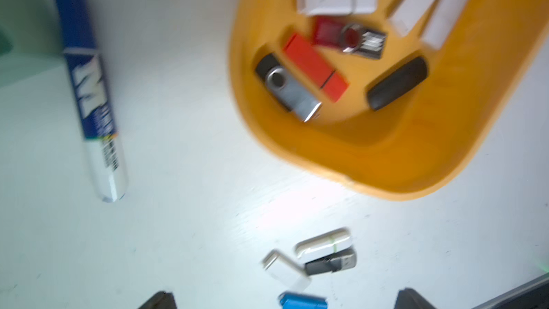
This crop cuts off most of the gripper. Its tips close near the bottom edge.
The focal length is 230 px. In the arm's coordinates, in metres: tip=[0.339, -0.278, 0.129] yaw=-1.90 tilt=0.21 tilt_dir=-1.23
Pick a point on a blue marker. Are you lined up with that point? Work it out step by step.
Blue marker: pixel (81, 56)
Where the gripper would land: (266, 184)
Error right in the image ≈ -0.109 m
Error up in the image ≈ 0.094 m
Image right, in the arm's axes = (cos(yaw), sin(yaw)) = (cos(-1.90), sin(-1.90)) = (-0.323, -0.946)
Image up, in the arm's axes = (-sin(yaw), cos(yaw)) = (0.946, -0.323)
Move = error right * image right + error up * image up = -0.109 * (-0.323, -0.946) + 0.094 * (0.946, -0.323) = (0.124, 0.073) m
Goal = tip + move = (0.339, -0.278) + (0.124, 0.073) = (0.463, -0.205) m
Distance to move = sqrt(0.124^2 + 0.073^2) = 0.144 m
Lined up (within 0.02 m)? 0.144 >= 0.02, so no
